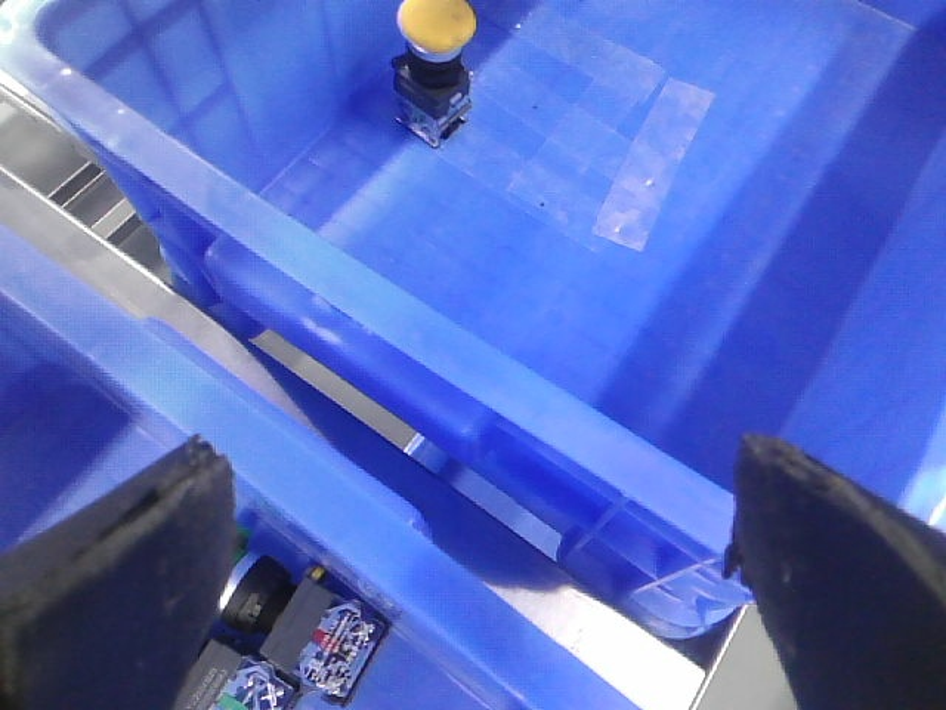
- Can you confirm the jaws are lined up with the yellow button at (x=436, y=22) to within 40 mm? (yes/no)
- No
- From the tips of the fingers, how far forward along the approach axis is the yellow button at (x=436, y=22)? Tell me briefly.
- About 279 mm, forward only.
